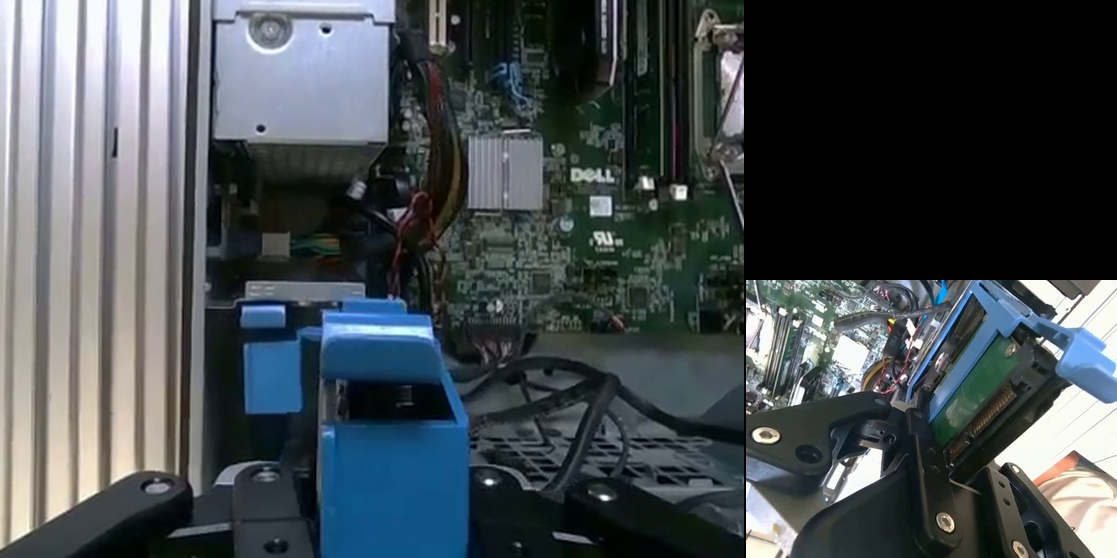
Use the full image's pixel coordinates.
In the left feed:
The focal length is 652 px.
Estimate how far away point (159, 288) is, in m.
0.39
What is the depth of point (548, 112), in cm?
38.1
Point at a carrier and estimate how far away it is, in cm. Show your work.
Position in the image: (393, 459)
Endpoints: (316, 462), (469, 462)
Size in pixels = 469 - 316 = 153 px
Real size ≈ 2.5 cm
Depth = focal length · real size / size in pixels = 652 · 2.5 / 153 = 10.7 cm
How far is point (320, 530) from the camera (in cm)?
10.7
